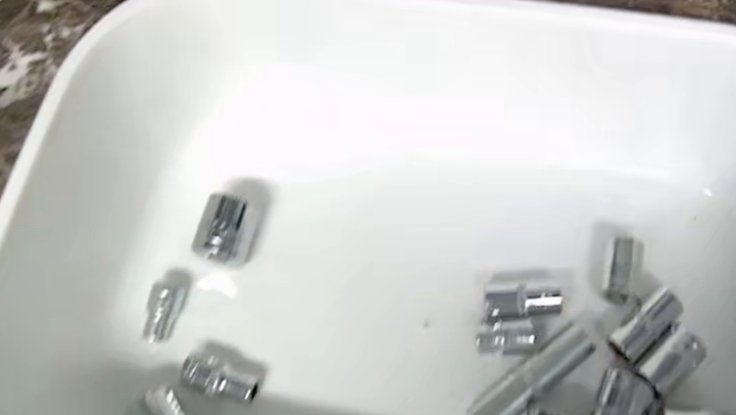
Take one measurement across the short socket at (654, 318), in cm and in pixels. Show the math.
Real span ≈ 2.6 cm
Edge pixels: (619, 353), (676, 297)
Span in pixels = √((676 - 619)² + (353 - 297)²) = 80 px
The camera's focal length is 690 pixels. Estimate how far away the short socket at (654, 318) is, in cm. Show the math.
Distance = focal length × real span / span in pixels = 690 × 2.6 / 80 = 22.4 cm
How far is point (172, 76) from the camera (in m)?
0.251
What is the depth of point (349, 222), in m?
0.255
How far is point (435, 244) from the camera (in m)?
0.247
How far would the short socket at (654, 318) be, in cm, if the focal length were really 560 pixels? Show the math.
Distance = focal length × real span / span in pixels = 560 × 2.6 / 80 = 18.2 cm
